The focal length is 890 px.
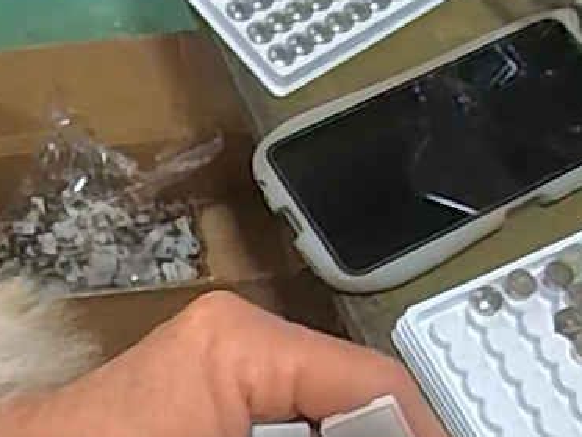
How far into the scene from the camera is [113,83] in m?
0.941

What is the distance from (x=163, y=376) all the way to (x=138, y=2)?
46.22 inches

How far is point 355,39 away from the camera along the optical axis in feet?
1.430

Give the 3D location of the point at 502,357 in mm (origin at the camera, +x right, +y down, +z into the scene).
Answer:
(79, 53, 346)

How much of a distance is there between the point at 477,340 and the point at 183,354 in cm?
17.0

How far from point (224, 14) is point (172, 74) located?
52.9cm

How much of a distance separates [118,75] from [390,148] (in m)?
0.493

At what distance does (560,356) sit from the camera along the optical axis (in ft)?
1.140

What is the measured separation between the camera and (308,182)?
1.739ft

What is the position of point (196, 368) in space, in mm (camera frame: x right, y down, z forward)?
(-22, 35, 207)

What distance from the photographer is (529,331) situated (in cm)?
35.1

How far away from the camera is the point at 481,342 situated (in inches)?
13.71

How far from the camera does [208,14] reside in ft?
1.404

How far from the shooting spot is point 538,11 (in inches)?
17.86

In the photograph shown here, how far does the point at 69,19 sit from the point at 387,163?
89.6cm

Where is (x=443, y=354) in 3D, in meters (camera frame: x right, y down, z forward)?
(0.057, 0.051, 0.343)

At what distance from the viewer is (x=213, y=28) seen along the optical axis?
1.395 feet
